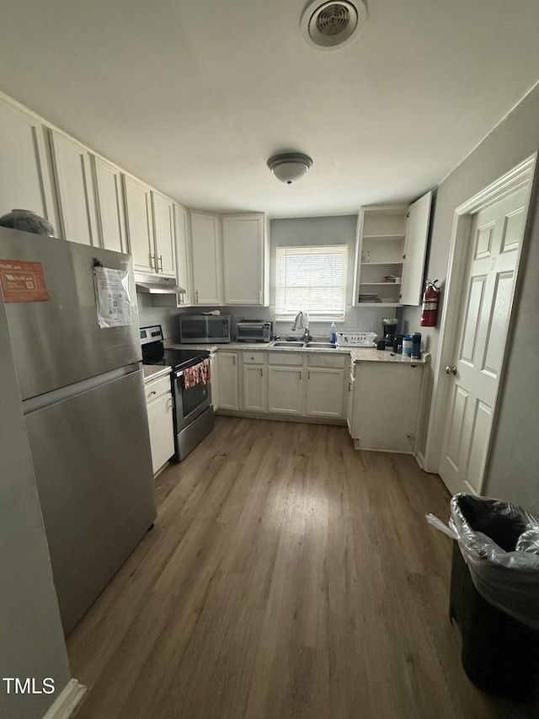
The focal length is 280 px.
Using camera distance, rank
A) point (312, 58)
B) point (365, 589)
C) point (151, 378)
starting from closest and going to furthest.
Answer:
point (312, 58) < point (365, 589) < point (151, 378)

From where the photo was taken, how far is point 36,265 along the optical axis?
104 centimetres

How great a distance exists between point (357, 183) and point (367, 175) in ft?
0.52

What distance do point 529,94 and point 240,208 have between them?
95.8 inches

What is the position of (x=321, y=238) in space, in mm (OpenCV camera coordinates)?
(656, -1535, 3508)

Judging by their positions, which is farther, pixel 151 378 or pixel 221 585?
pixel 151 378

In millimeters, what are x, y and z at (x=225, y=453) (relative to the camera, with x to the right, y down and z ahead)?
(-431, 919, 2701)

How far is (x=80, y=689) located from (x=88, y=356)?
128 cm

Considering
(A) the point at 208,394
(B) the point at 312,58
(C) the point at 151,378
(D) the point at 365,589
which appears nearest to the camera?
(B) the point at 312,58

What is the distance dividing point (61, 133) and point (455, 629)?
327 centimetres

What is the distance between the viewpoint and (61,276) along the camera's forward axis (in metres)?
1.13

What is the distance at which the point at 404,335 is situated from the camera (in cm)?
294

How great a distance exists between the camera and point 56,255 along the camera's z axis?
1.11 m

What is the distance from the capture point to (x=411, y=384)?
257 centimetres

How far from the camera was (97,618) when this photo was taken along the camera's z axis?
4.29ft

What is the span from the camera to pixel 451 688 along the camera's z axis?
107 centimetres

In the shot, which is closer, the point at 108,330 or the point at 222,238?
the point at 108,330

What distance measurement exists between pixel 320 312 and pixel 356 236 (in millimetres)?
993

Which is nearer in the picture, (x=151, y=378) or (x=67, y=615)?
(x=67, y=615)

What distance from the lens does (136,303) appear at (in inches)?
63.0

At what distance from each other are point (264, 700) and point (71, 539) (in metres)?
0.99

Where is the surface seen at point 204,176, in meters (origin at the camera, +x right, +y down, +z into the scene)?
(-0.53, -1.50, 2.27)

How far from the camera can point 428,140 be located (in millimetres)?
1746
